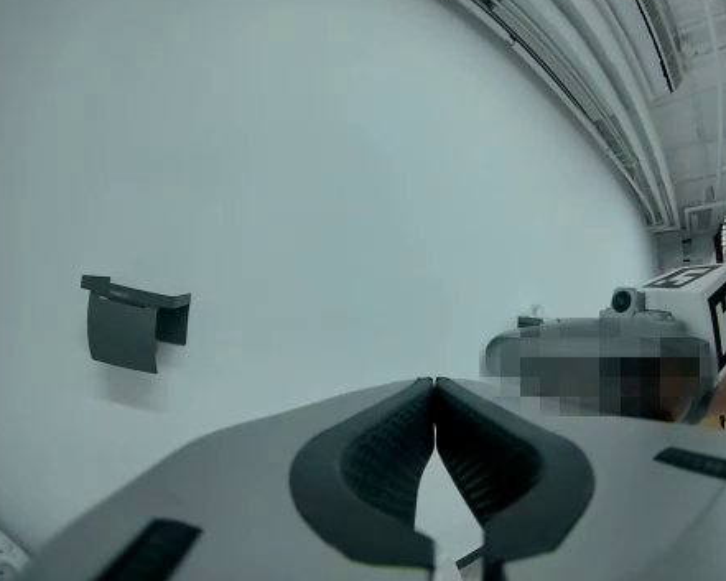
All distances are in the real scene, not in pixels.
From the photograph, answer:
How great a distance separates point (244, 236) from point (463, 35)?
4.072ft

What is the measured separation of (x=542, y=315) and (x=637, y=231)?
268.4 centimetres

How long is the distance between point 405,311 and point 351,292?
0.496 ft

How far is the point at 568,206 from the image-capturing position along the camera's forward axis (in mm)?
975

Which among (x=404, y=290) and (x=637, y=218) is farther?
(x=637, y=218)

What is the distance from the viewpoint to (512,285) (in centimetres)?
78.5

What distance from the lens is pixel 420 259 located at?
644mm

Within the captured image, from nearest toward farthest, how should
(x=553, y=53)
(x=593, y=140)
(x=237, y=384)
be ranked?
(x=237, y=384) < (x=553, y=53) < (x=593, y=140)

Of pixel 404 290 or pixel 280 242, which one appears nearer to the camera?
pixel 280 242

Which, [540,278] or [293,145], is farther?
[540,278]

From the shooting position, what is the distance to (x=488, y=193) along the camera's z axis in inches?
29.07

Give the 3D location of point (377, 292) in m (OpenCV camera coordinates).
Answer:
(0.035, 0.004, 0.601)

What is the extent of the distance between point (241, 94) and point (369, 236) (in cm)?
45.9

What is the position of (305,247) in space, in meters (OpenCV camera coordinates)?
(-0.126, -0.090, 0.541)

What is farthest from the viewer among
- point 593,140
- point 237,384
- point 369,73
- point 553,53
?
point 593,140

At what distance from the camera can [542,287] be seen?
33.94 inches

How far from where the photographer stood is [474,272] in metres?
0.715

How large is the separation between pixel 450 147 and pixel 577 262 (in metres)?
0.978

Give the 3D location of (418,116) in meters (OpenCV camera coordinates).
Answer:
(0.149, -0.537, 0.635)

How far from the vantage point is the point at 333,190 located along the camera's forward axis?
0.557 m

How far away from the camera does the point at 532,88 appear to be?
89.3cm

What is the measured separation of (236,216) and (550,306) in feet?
3.816

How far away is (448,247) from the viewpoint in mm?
676
